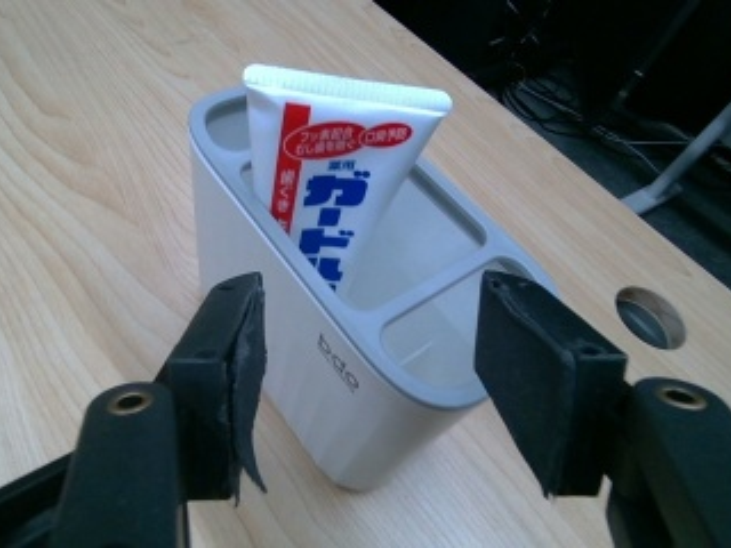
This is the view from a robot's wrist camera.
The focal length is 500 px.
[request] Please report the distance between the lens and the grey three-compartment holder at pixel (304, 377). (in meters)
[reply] 0.186 meters
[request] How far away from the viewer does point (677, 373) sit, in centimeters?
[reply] 32.3 centimeters
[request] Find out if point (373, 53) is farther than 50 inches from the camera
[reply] no
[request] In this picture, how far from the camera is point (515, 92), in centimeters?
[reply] 187.4 centimeters
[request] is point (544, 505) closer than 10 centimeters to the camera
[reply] no
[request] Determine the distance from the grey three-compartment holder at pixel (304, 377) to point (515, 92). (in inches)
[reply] 75.5 inches
